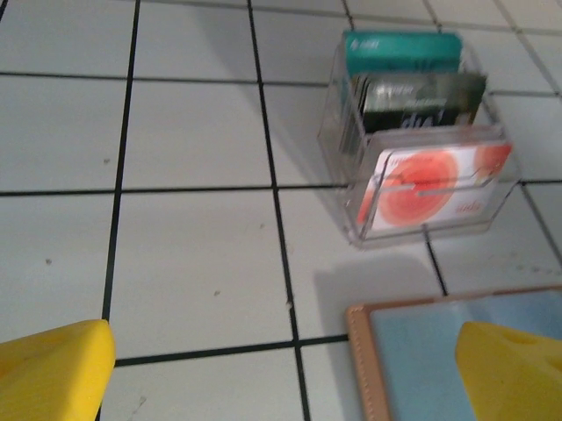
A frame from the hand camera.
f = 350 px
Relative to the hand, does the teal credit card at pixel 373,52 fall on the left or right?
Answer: It's right for the teal credit card at pixel 373,52.
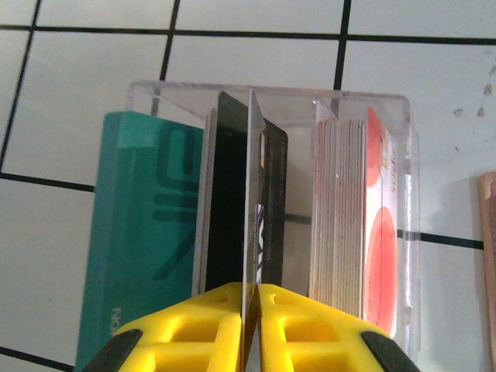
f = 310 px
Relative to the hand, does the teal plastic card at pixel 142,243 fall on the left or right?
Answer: It's left for the teal plastic card at pixel 142,243.
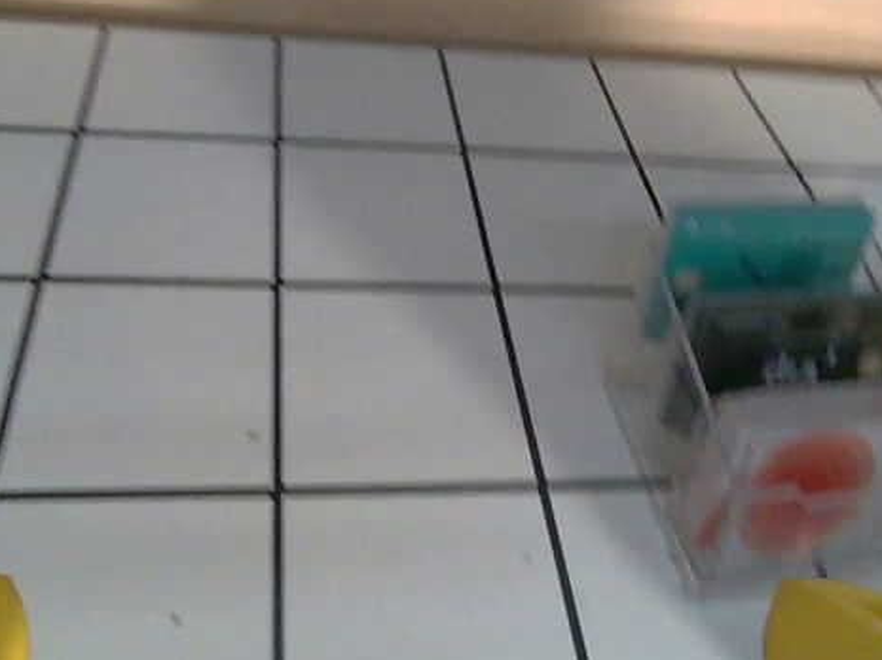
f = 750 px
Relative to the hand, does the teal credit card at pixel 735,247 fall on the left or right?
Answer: It's right for the teal credit card at pixel 735,247.
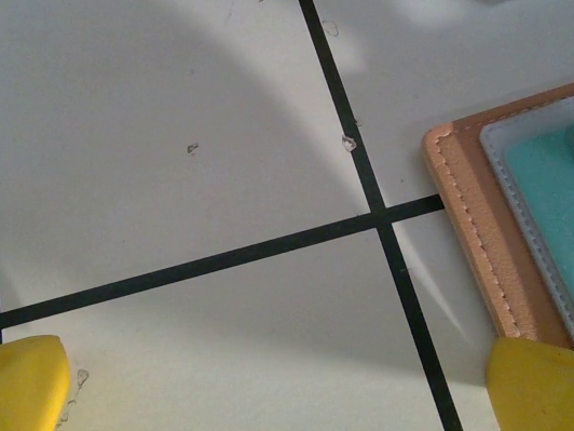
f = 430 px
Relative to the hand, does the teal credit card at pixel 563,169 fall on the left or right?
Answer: It's right for the teal credit card at pixel 563,169.
